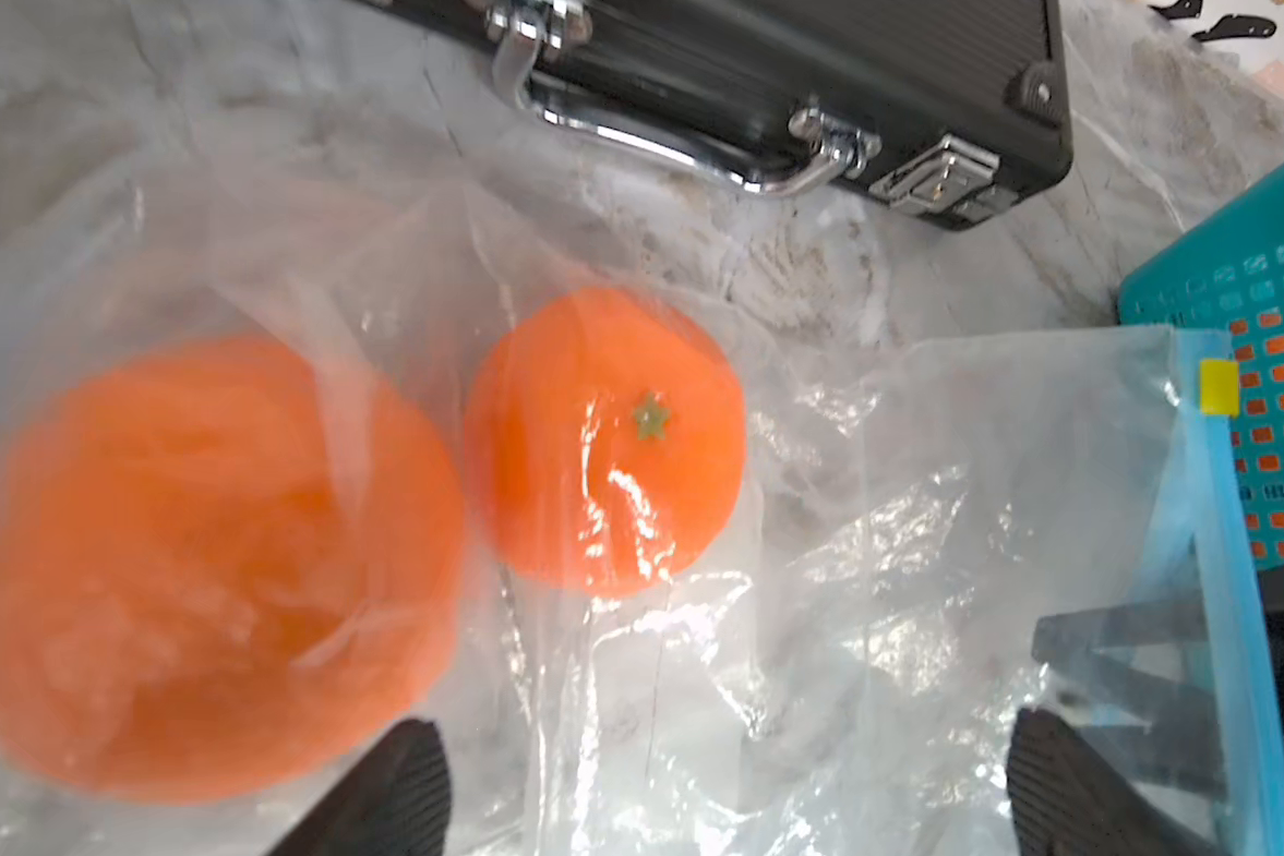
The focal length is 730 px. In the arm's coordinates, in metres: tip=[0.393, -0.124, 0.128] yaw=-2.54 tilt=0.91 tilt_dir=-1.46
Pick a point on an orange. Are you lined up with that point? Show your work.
Orange: pixel (607, 434)
Spot straight below the gripper: (500, 668)
Error right in the picture ≈ 0.006 m
Error up in the picture ≈ 0.049 m
Picture right, in the arm's axes = (cos(yaw), sin(yaw)) = (cos(-2.54), sin(-2.54)) = (-0.824, -0.566)
Picture up, in the arm's axes = (-sin(yaw), cos(yaw)) = (0.566, -0.824)
Move = error right × picture right + error up × picture up = 0.006 × (-0.824, -0.566) + 0.049 × (0.566, -0.824) = (0.023, -0.044) m
Target = tip + move = (0.393, -0.124) + (0.023, -0.044) = (0.416, -0.168) m
Length of the move = √(0.023² + (-0.044)²) = 0.050 m
Lined up (within 0.02 m)? 0.050 ≥ 0.02, so no
